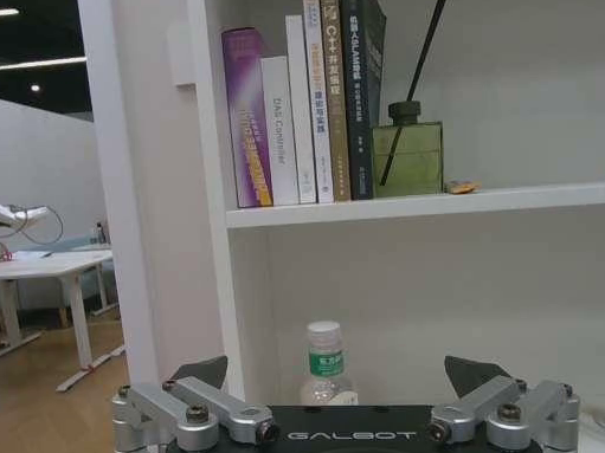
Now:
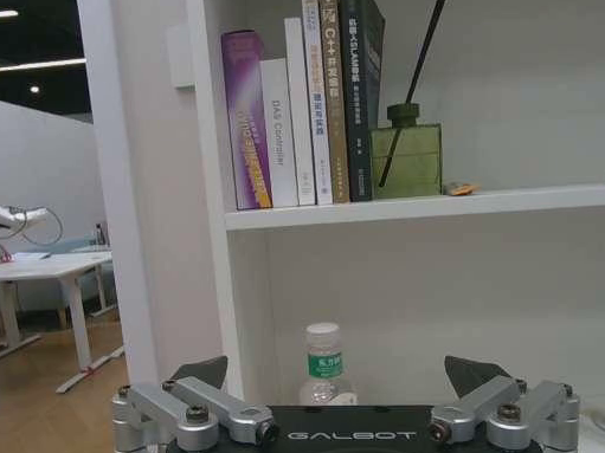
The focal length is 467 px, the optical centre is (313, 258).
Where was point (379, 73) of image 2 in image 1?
[380, 71]
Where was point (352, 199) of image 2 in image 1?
[353, 197]
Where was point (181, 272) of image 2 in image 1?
[182, 271]
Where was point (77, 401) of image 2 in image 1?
[78, 400]
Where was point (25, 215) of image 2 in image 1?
[26, 214]
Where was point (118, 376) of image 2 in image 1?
[119, 375]
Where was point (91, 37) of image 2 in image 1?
[92, 35]
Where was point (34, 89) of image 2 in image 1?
[35, 88]
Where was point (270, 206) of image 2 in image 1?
[271, 204]
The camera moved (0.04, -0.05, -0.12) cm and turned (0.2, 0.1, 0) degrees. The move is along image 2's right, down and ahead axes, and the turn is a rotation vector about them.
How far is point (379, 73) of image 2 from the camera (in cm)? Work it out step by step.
Same point in image 1: (380, 71)
Lens distortion: small
Without the rotation = (380, 71) rotated by (-0.2, -0.1, 0) degrees = (379, 73)
Disparity in x = 379 - 379 = 0 px, too small to triangulate
Depth by eye ≈ 67.5 cm
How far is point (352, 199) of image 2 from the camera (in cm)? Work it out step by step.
Same point in image 1: (353, 197)
Lens distortion: small
Without the rotation = (353, 197) rotated by (-0.2, -0.1, 0) degrees = (352, 199)
Disparity in x = 352 - 352 = 0 px, too small to triangulate
Depth by eye ≈ 54.5 cm
